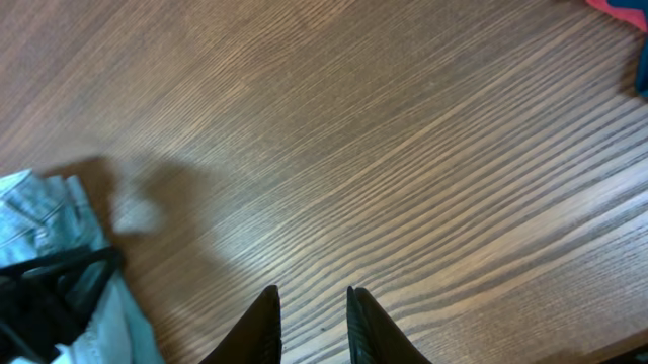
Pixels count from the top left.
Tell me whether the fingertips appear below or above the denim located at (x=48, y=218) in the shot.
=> In the shot, the fingertips are below the denim located at (x=48, y=218).
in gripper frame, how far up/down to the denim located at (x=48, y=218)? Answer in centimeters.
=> Move 11 cm down.
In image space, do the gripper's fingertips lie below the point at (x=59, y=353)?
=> No.
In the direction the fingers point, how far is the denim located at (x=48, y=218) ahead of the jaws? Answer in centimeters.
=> Estimated 22 cm.
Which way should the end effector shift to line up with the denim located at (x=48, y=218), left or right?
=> Left, I think.
